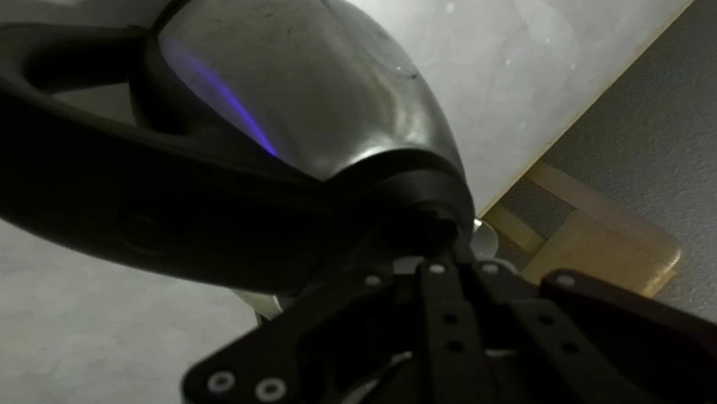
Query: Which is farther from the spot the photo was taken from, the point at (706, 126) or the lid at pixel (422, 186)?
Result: the point at (706, 126)
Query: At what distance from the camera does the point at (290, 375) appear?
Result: about 89 mm
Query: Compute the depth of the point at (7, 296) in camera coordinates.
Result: about 359 mm
